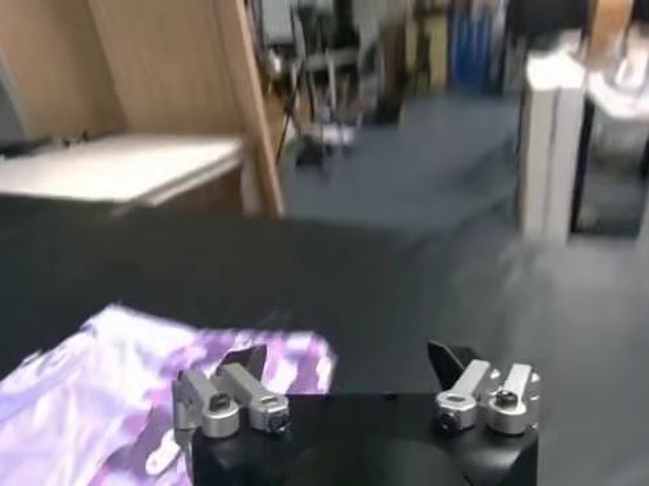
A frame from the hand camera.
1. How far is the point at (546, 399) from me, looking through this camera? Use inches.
Close to 12.4 in.
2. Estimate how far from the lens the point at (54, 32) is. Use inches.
Approximately 73.6 in.
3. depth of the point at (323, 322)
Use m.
Depth: 0.430 m.
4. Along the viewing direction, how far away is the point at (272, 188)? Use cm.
129.8 cm from the camera.
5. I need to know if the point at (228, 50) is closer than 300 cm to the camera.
yes
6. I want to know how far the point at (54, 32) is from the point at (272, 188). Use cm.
About 137.3 cm.
